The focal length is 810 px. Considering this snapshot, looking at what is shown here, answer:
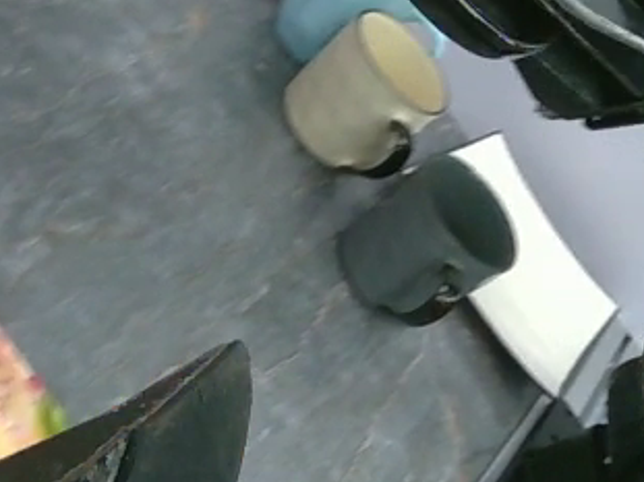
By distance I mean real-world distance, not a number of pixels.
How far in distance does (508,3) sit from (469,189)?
333 millimetres

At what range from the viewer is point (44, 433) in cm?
34.5

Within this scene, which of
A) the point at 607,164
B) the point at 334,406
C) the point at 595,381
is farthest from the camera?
the point at 607,164

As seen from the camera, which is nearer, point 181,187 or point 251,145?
point 181,187

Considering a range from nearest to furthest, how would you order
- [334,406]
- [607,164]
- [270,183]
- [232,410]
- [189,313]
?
[232,410] < [189,313] < [334,406] < [270,183] < [607,164]

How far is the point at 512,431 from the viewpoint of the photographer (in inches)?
22.75

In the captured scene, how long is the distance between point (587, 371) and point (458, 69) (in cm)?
31.8

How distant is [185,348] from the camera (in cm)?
42.6

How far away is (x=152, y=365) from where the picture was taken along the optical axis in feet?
1.343

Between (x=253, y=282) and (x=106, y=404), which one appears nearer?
(x=106, y=404)

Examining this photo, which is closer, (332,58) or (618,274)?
(332,58)

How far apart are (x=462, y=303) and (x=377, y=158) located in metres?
0.139

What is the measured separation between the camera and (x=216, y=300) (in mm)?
458

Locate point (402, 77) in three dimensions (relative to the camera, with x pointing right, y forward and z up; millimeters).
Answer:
(55, 549, 110)

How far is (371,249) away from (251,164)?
0.095m

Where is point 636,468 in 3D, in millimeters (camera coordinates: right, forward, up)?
(188, 461, -137)

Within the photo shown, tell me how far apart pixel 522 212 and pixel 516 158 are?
0.071m

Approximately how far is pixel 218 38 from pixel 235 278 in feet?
0.651

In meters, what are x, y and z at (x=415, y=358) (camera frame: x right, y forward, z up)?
(0.064, 0.547, -0.080)

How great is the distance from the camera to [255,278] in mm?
488

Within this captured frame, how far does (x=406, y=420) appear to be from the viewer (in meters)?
0.509

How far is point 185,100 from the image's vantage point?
52.9 centimetres

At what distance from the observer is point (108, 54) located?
504mm
